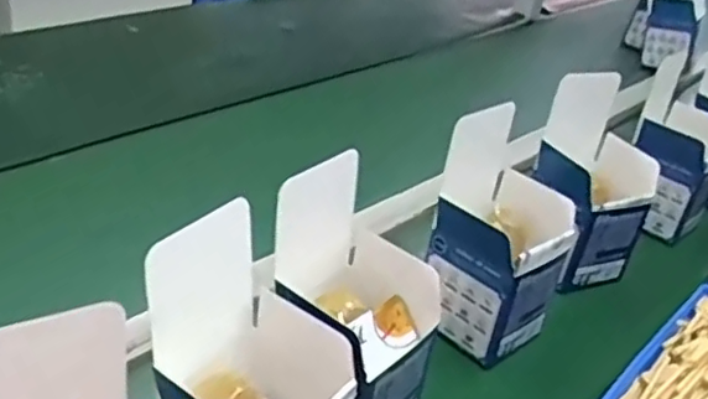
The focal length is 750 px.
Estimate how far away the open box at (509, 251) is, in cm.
60.3
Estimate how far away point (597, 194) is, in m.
0.660
